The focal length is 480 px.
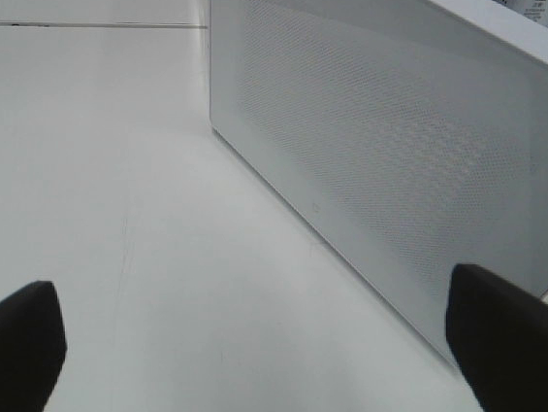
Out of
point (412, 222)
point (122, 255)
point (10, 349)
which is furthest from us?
point (122, 255)

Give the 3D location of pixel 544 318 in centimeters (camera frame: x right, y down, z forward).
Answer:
(5.1, 2.1, 9.3)

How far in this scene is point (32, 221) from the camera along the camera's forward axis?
447 mm

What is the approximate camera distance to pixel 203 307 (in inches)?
16.06

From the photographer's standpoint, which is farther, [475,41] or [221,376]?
[221,376]

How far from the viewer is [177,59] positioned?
0.633 m

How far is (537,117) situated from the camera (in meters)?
0.241

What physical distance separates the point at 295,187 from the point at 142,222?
5.95 inches

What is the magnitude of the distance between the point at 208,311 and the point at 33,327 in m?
0.307

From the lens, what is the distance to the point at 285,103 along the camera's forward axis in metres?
0.406

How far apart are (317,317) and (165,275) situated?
0.138 metres

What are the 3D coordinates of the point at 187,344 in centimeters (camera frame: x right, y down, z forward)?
(-6.9, 11.1, 38.7)

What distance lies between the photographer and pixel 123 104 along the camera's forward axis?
1.854ft

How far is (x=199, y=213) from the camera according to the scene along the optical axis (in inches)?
18.56

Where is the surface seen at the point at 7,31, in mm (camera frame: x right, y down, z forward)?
(-364, -238, 640)

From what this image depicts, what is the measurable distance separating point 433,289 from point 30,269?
33.4 cm

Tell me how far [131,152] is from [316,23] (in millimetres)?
268

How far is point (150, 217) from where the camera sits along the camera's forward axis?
463 mm

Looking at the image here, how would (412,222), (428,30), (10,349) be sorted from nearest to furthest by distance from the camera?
(10,349) → (428,30) → (412,222)

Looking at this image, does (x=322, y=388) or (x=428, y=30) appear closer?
(x=428, y=30)

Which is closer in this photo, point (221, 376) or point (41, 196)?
point (221, 376)

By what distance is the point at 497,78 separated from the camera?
24.8 centimetres

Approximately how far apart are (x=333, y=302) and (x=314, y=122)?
15.6cm
